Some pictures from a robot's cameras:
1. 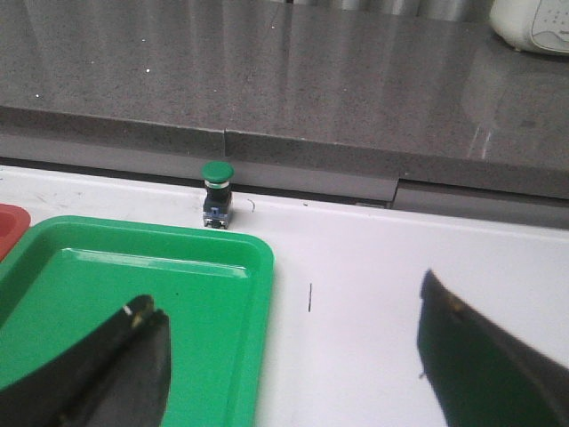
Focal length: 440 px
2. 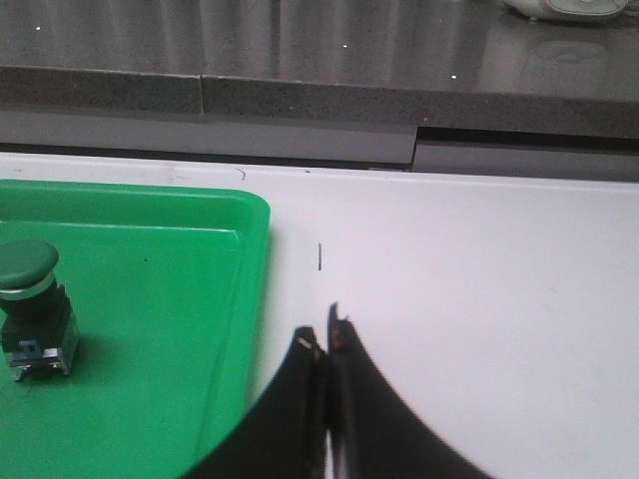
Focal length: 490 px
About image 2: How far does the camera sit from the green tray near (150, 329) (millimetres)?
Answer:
About 319 mm.
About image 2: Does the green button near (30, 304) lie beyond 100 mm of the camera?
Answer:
Yep.
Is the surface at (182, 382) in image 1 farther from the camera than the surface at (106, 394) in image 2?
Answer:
Yep.
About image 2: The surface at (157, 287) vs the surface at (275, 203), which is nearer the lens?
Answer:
The surface at (157, 287).
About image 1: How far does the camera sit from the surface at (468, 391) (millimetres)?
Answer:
About 88 mm.
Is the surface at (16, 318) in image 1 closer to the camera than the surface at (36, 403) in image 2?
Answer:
Nope.
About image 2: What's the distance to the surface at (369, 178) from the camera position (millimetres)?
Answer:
About 527 mm.
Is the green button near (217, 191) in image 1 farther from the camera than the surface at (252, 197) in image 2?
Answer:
Yep.
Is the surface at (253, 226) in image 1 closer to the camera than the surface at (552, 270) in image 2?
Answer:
Nope.
